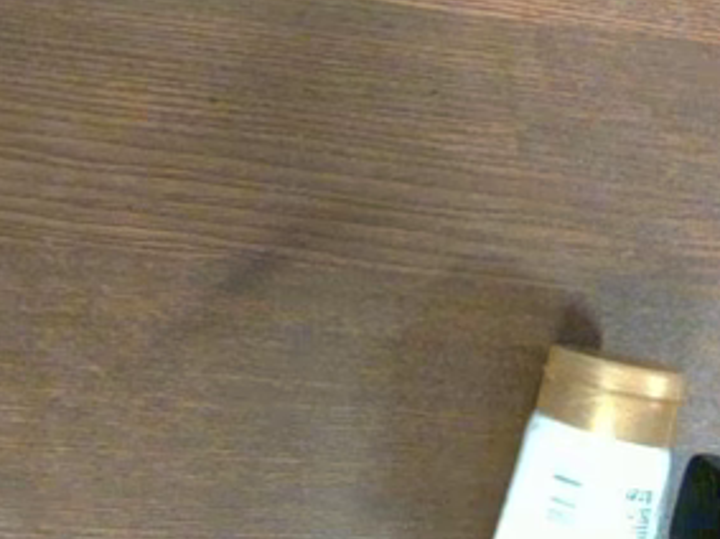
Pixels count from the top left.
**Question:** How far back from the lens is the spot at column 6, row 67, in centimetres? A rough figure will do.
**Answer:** I'd say 29 centimetres.

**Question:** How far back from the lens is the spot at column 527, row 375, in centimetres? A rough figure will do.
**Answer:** I'd say 34 centimetres.

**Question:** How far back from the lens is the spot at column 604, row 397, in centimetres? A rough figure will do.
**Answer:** I'd say 30 centimetres.

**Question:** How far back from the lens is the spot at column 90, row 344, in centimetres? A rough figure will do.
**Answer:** I'd say 30 centimetres.

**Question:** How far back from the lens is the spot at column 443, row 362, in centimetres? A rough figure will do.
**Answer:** I'd say 33 centimetres.

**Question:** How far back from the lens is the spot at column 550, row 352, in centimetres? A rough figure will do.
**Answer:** I'd say 32 centimetres.

